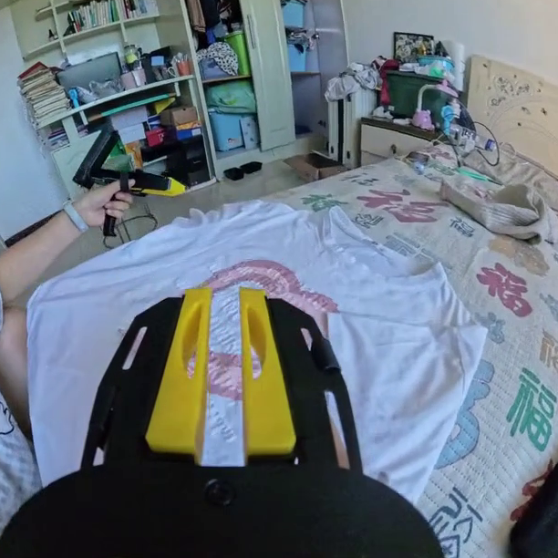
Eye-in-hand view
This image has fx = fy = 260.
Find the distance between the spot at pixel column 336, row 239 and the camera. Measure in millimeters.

433 millimetres

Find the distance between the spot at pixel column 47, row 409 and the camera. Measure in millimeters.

188 millimetres

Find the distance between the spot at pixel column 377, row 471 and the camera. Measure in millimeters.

179 millimetres

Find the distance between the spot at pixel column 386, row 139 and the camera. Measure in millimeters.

1321 millimetres

